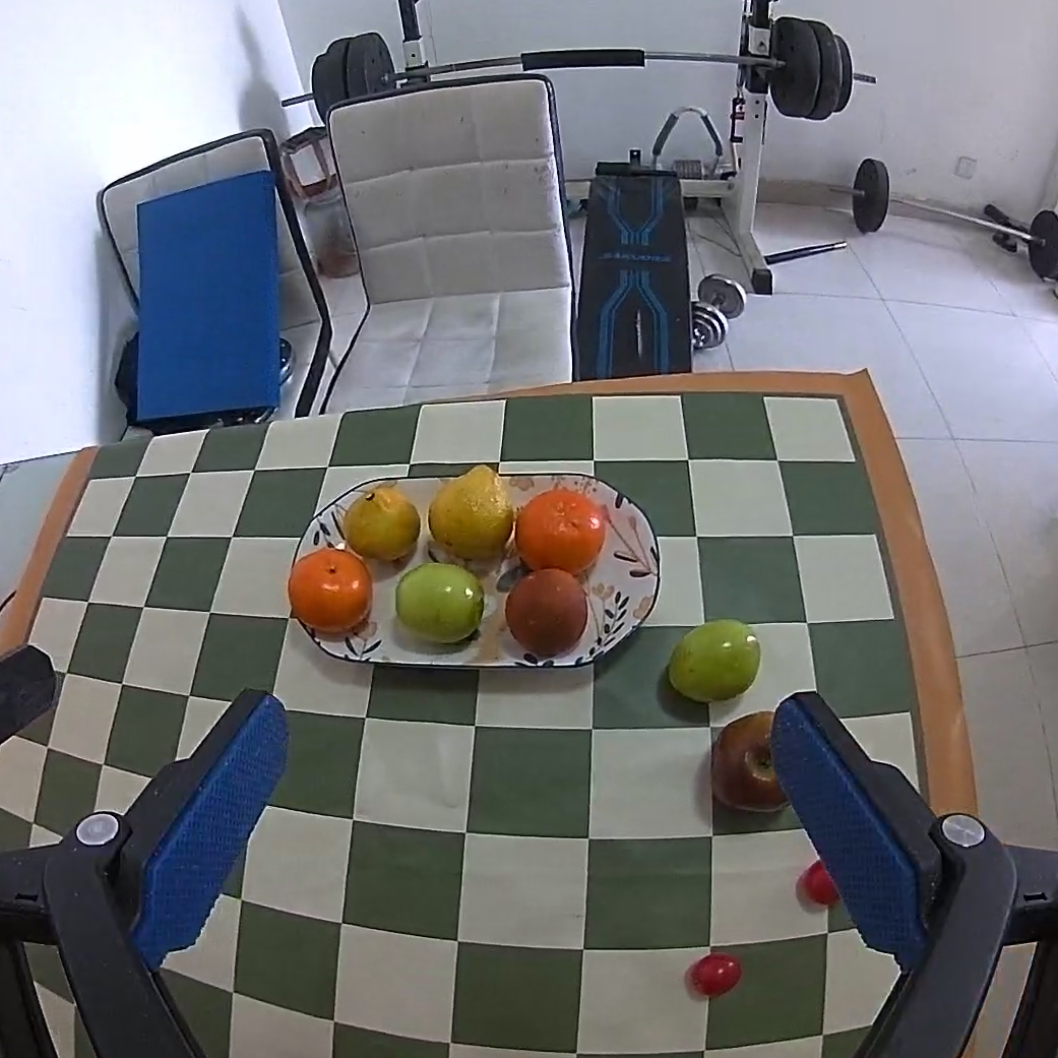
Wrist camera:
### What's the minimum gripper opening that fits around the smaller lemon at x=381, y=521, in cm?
About 5.5 centimetres, judging by the image.

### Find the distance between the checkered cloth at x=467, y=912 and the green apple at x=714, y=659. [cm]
Close to 22.6 centimetres.

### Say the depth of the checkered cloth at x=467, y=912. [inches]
I'd estimate 13.4 inches.

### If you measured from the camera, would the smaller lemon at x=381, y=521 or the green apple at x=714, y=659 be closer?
Closer: the green apple

